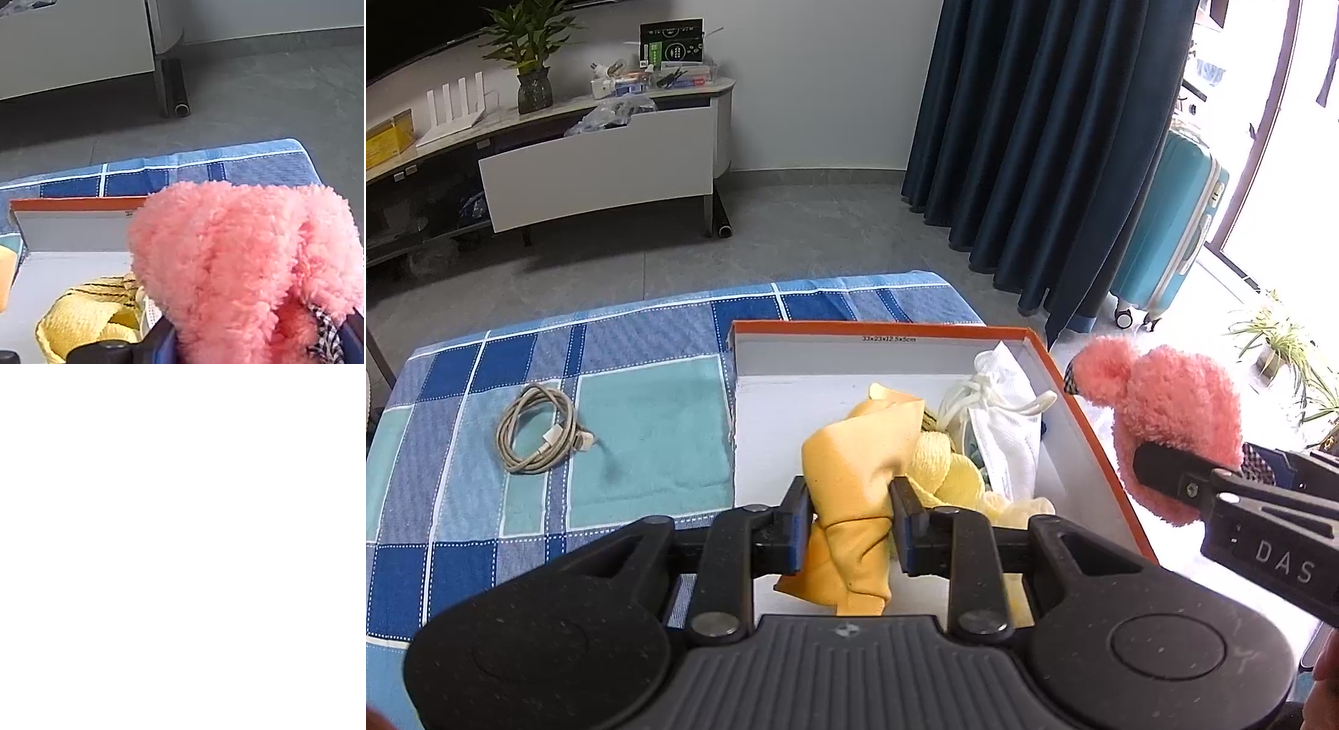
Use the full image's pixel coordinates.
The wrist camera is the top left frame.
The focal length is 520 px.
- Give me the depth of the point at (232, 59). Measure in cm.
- 169.7 cm
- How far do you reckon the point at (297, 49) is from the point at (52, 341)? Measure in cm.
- 160.2 cm
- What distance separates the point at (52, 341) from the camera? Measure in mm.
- 244 mm
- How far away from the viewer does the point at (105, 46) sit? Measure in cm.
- 120.4 cm
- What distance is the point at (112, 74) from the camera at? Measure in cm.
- 124.6 cm
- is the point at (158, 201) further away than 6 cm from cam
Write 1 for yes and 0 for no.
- 1
